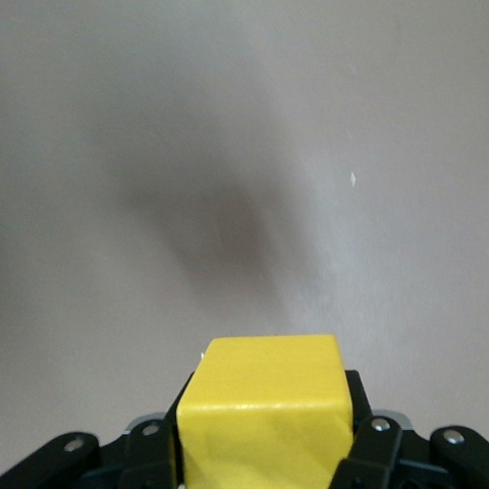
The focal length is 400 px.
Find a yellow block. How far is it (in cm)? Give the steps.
Location: (265, 410)
Edge pixels: (177, 412), (351, 412)
Apparent size = 351 − 177 = 174 px
True size ≈ 4.9 cm
Distance = focal length × true size ÷ apparent size = 400 × 4.9 ÷ 174 = 11.3 cm
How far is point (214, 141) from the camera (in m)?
0.277
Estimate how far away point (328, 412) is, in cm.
10.9
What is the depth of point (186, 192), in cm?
27.9
